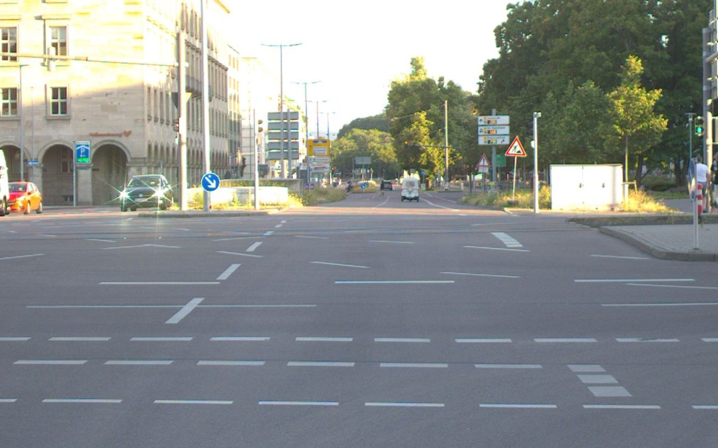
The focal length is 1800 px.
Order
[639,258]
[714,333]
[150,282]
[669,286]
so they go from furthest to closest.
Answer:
[639,258]
[150,282]
[669,286]
[714,333]

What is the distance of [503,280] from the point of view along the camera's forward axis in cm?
2326

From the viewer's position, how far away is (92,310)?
765 inches

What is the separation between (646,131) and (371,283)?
5020cm

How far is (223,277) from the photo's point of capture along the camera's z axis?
24536 mm

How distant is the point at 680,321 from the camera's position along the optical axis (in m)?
17.8

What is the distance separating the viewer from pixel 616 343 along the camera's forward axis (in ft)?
52.3

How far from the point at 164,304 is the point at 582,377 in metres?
7.46

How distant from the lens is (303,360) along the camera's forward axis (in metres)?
14.7

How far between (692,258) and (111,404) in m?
14.9

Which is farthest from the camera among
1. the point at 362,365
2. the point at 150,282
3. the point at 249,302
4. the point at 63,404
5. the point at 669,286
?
the point at 150,282

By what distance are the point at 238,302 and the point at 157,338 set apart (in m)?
3.78

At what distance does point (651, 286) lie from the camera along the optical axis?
2215cm

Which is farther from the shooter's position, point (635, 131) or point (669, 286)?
point (635, 131)

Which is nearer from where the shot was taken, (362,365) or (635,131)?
(362,365)

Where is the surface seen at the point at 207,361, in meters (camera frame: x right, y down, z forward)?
(-1.22, 1.10, 14.59)

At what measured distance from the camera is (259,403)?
12060mm

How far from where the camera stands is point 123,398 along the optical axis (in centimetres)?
1224

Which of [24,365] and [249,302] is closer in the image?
[24,365]

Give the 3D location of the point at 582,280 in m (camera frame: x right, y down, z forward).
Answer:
(2.90, 0.72, 23.29)

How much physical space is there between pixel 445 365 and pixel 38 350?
359 centimetres

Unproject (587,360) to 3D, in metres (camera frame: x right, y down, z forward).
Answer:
(1.87, 1.11, 14.77)

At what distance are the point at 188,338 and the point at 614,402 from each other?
5.29 m
